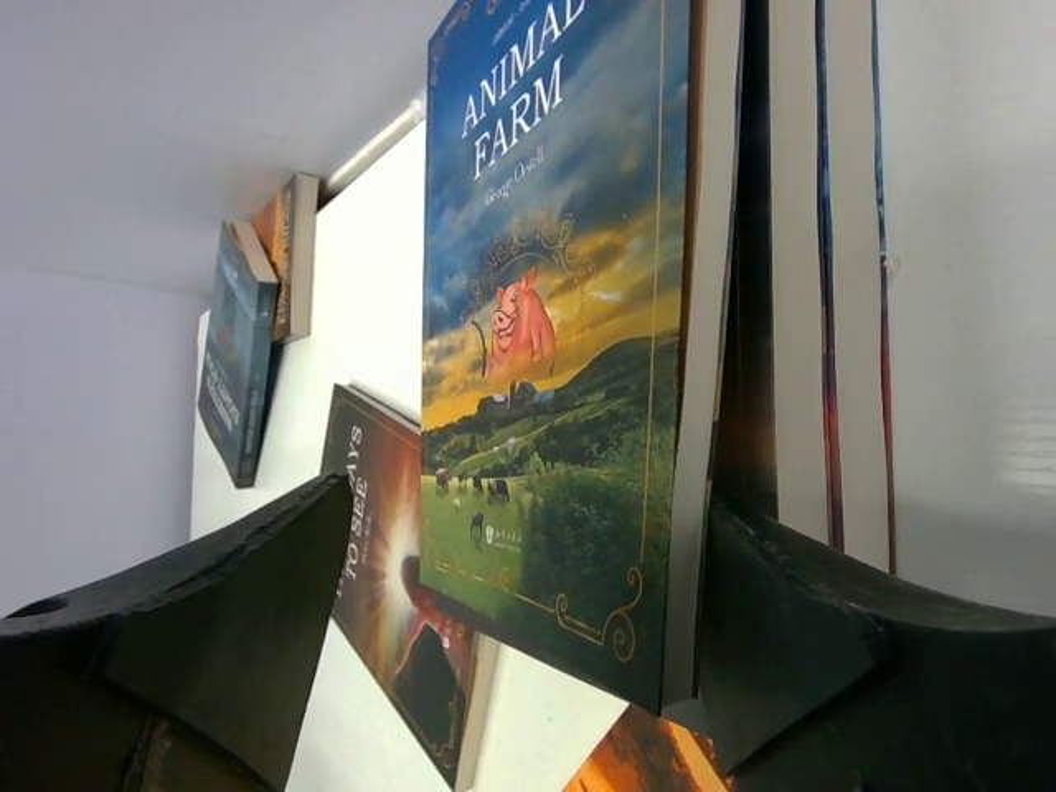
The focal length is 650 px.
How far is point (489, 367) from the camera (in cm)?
18.8
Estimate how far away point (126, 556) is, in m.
0.820
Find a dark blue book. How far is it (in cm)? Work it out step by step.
Location: (233, 395)
Opposite edges: (224, 464), (253, 230)
Size in the image = √((253 - 224)² + (464 - 230)²) = 236 px
Real size ≈ 22.3 cm
Depth = focal length · real size / size in the image = 650 · 22.3 / 236 = 61.4 cm
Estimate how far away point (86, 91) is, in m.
0.389
